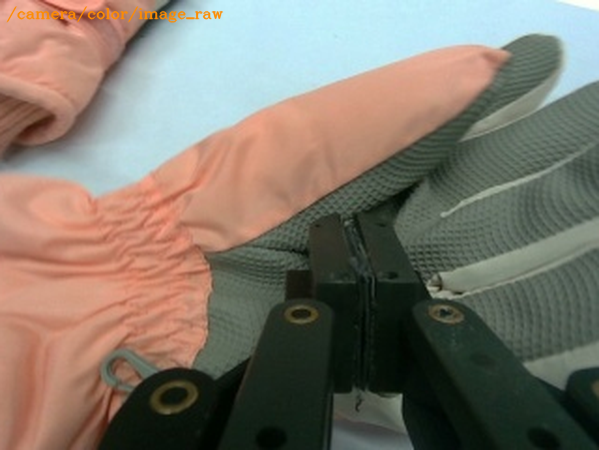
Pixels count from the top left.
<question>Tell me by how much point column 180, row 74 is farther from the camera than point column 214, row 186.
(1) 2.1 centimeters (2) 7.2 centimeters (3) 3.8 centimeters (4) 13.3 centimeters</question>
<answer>2</answer>
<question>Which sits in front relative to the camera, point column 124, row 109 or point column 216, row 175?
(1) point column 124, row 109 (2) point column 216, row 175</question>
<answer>2</answer>
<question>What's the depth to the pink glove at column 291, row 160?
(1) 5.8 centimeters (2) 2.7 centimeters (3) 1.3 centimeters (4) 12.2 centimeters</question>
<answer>4</answer>
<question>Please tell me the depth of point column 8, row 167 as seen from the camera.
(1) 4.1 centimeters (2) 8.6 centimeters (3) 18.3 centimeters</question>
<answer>3</answer>
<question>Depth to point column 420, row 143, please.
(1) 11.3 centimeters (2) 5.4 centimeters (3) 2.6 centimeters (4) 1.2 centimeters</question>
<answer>1</answer>
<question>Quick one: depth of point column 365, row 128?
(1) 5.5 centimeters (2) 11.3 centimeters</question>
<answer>2</answer>
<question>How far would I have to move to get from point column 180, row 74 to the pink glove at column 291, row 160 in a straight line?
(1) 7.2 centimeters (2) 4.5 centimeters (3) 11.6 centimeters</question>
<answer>3</answer>
